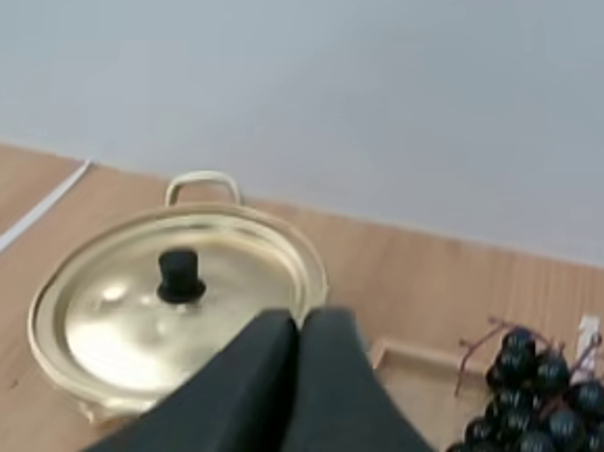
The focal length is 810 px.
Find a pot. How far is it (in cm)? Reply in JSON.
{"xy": [140, 317], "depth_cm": 45.3}
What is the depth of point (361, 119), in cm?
62.0
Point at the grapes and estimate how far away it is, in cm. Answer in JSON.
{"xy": [540, 432], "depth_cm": 41.3}
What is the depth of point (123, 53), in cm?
65.7
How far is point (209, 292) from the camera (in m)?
0.47
